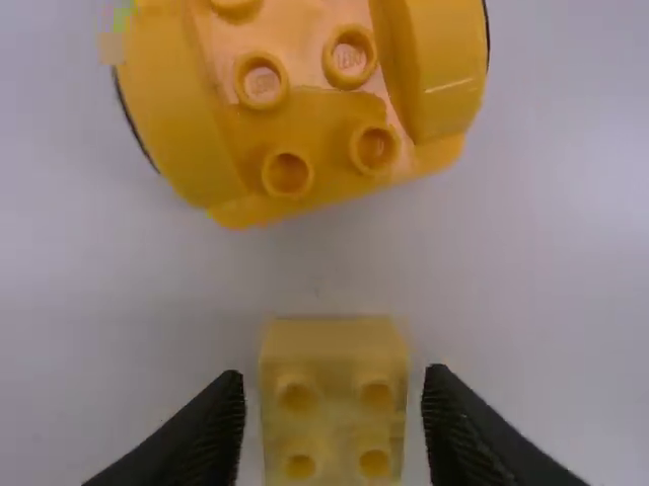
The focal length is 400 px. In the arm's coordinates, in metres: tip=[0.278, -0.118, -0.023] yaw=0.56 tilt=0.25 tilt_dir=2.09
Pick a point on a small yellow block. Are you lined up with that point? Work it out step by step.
Small yellow block: at (333, 349)
Where the gripper would land: (335, 390)
Offset right in the image ~ -0.001 m
Offset up in the image ~ 0.014 m
Image right, in the arm's axes = (cos(yaw), sin(yaw)) = (cos(0.56), sin(0.56)) = (0.847, 0.531)
Image up, in the arm's axes = (-sin(yaw), cos(yaw)) = (-0.531, 0.847)
Move = offset right * image right + offset up * image up = -0.001 * (0.847, 0.531) + 0.014 * (-0.531, 0.847) = (-0.008, 0.011) m
Goal = tip + move = (0.278, -0.118) + (-0.008, 0.011) = (0.270, -0.107) m
Length of the move = sqrt((-0.008)**2 + 0.011**2) = 0.014 m
Lined up (within 0.02 m)? 0.014 < 0.02, so yes
